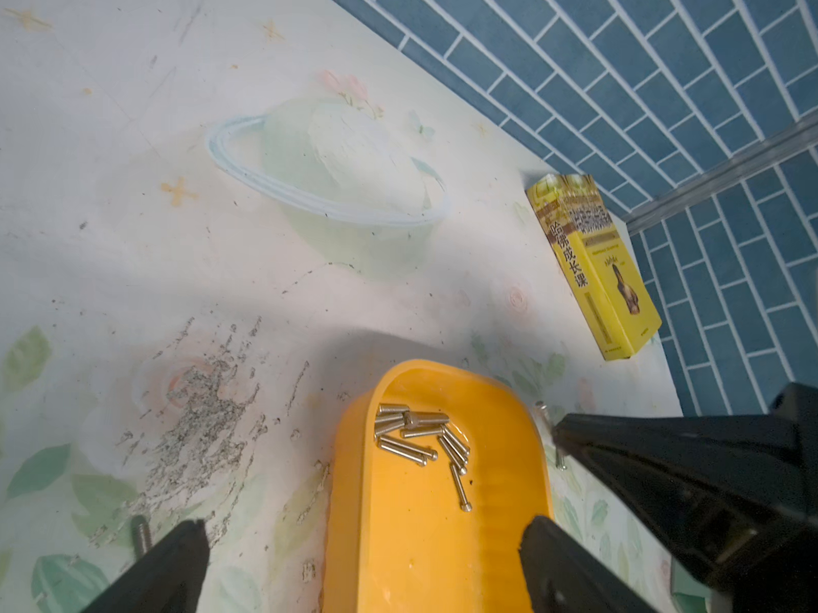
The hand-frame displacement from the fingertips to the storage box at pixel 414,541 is 3.9 cm to the right, 15.9 cm down and 9.8 cm forward.
